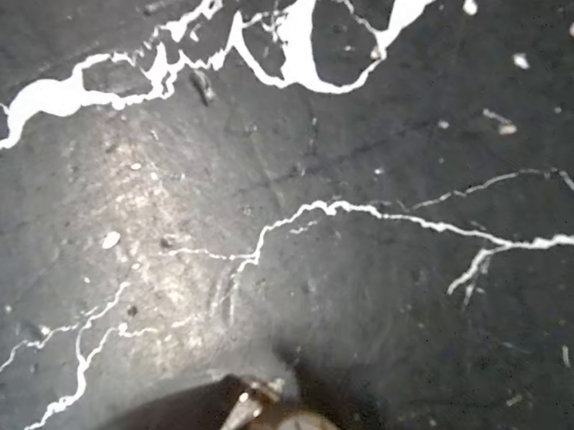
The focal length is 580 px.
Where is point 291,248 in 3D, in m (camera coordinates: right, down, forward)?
(0.001, 0.006, 0.113)

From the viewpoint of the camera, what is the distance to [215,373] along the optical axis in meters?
0.117

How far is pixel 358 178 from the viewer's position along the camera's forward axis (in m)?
0.110

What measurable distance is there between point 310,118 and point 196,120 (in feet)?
0.076

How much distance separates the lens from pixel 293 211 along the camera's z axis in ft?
0.371

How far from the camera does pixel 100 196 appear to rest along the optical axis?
0.397ft

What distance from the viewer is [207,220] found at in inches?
4.59

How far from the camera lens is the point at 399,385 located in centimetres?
11.0

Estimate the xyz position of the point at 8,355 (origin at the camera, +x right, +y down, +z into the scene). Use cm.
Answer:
(-5.8, 2.7, 12.6)

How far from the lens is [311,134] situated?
11.2 centimetres

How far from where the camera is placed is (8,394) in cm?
12.7

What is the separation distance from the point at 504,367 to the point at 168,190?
7.1 cm

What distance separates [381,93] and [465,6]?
21mm

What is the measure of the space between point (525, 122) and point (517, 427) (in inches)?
2.05

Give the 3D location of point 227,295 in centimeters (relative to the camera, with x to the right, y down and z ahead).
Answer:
(-1.1, 1.4, 11.6)

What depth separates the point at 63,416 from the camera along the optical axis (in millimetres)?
124

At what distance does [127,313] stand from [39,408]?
0.089ft

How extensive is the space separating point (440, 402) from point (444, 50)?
6.1cm
